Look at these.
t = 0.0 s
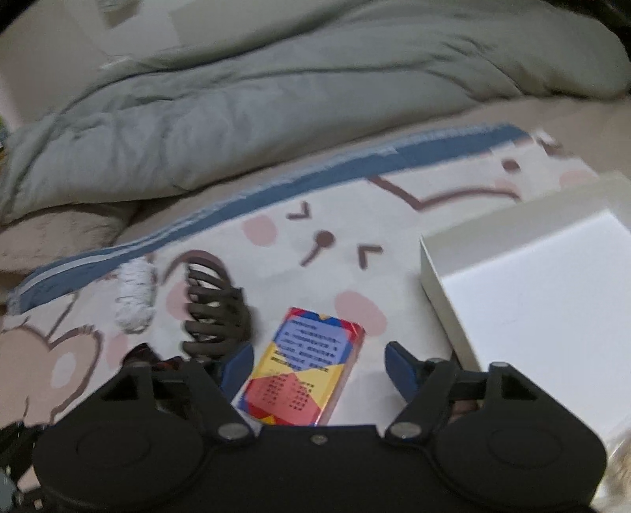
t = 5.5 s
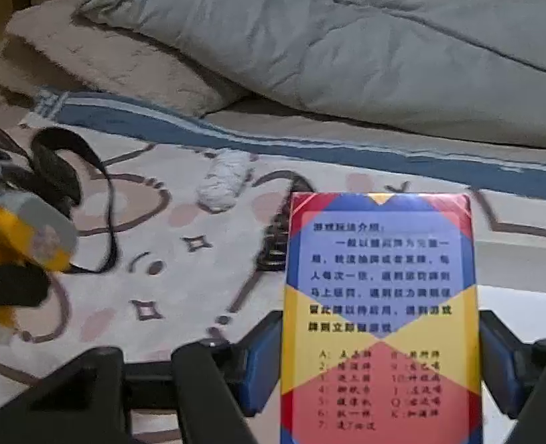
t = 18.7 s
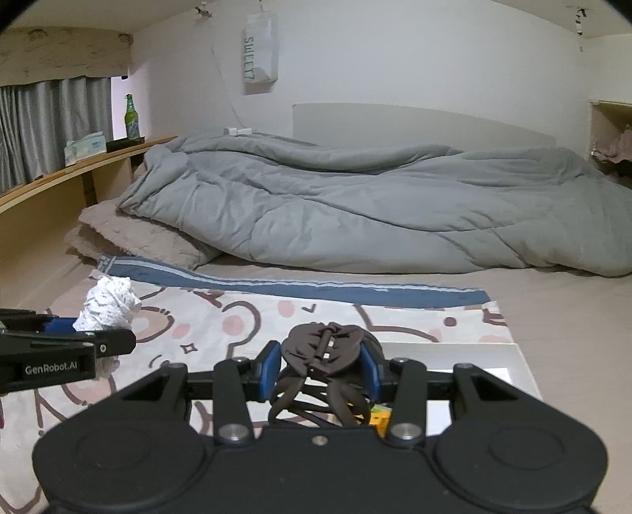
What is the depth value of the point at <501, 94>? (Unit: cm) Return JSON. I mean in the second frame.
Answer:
{"value_cm": 63.5}
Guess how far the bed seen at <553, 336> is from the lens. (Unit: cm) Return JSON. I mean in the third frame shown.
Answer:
{"value_cm": 44.6}
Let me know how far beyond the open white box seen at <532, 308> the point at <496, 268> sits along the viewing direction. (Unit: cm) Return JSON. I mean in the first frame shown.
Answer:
{"value_cm": 3.1}
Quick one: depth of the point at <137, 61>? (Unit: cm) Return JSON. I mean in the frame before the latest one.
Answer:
{"value_cm": 74.2}
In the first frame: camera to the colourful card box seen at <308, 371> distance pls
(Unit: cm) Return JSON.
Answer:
{"value_cm": 18.7}
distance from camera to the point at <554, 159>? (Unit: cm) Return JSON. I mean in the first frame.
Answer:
{"value_cm": 26.0}
